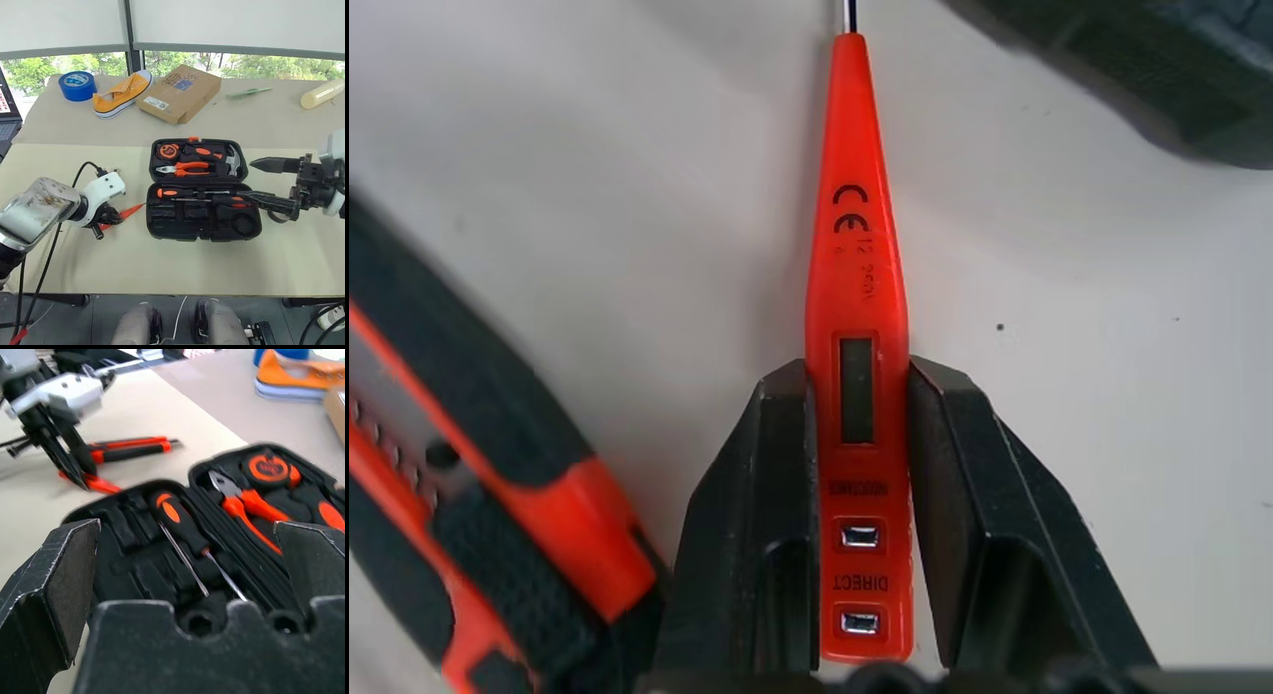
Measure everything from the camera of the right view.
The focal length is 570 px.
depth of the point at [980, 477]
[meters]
0.067 m
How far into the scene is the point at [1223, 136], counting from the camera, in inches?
3.5 in
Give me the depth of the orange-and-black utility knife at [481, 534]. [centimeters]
8.9 cm
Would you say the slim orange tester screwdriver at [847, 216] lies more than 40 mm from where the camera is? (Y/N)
Y
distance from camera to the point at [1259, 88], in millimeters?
77 mm
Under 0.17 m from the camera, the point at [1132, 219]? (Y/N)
Y
